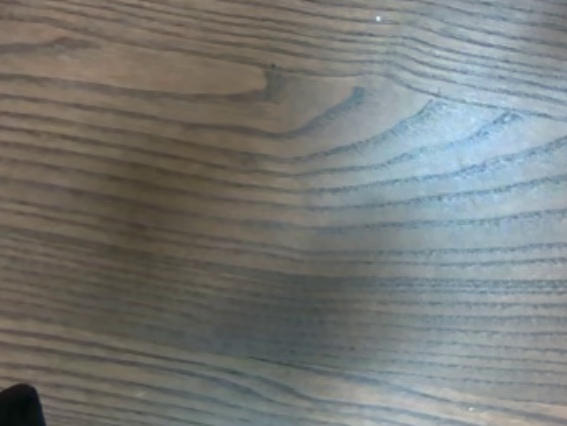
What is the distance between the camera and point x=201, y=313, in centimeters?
23.2 cm.
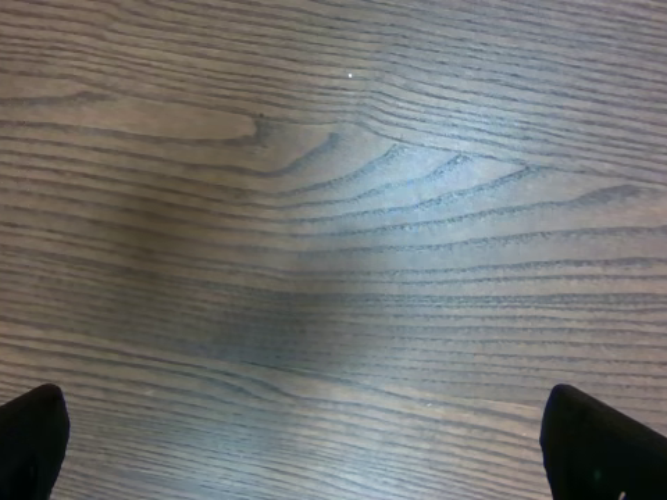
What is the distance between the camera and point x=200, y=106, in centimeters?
21.2 cm.
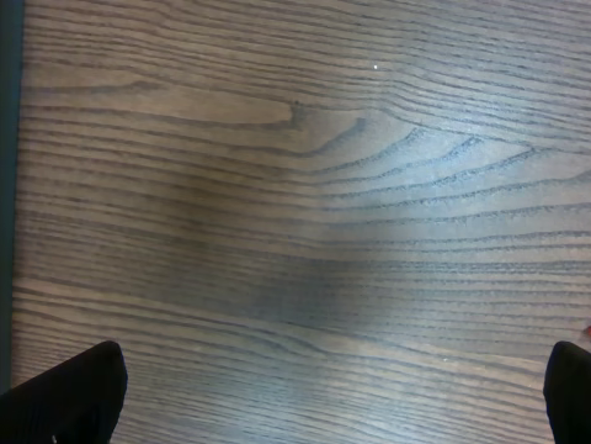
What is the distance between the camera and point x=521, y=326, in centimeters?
22.0 cm.
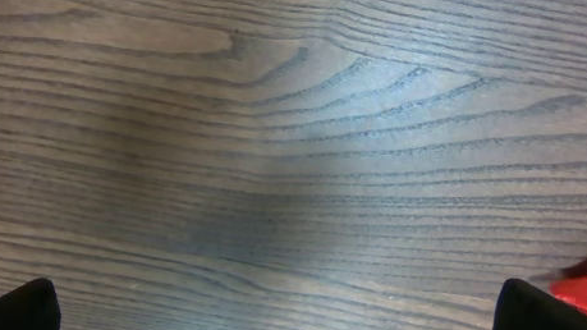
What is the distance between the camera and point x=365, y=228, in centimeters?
23.2 cm.
